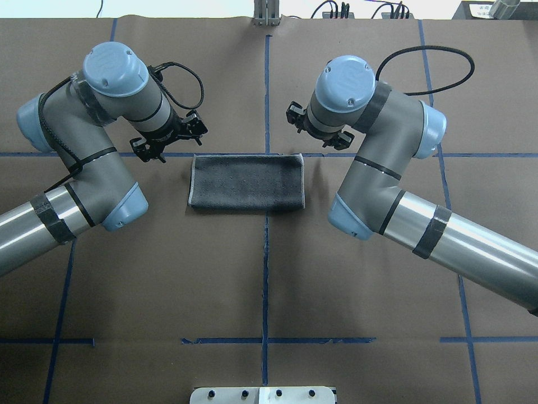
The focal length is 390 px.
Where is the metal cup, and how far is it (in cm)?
(503, 9), 107.9 cm
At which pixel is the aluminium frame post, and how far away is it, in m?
(266, 12), 0.991 m
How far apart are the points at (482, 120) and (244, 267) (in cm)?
65.7
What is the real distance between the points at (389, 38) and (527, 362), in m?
0.802
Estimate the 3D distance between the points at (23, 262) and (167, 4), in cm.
95.4
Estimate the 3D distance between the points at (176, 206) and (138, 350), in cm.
29.6
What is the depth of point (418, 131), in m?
0.552
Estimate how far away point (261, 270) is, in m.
0.803
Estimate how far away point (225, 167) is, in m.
0.878
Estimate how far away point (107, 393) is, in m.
0.719
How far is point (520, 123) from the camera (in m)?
0.933
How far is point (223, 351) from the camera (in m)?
0.743
